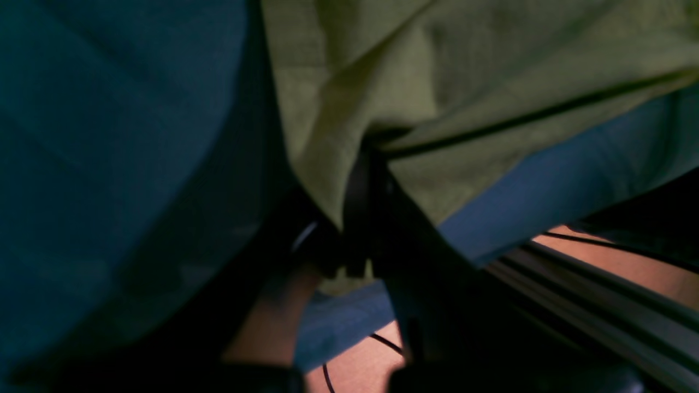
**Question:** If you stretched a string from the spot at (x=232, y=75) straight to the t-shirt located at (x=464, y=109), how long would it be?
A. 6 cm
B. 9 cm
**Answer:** B

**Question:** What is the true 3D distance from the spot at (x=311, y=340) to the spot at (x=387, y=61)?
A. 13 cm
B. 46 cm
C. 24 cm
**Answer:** A

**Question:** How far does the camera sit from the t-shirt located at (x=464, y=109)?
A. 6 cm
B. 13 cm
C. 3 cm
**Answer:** B

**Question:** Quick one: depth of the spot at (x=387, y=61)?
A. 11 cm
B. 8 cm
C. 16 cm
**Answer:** A

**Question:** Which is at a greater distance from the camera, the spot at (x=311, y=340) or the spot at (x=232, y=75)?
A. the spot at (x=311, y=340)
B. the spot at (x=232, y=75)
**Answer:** A

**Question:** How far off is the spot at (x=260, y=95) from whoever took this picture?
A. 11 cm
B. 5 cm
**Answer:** A

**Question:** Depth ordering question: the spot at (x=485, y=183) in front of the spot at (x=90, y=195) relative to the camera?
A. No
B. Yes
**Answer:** A

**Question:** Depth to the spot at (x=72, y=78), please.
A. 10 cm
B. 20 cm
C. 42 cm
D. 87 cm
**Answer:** A

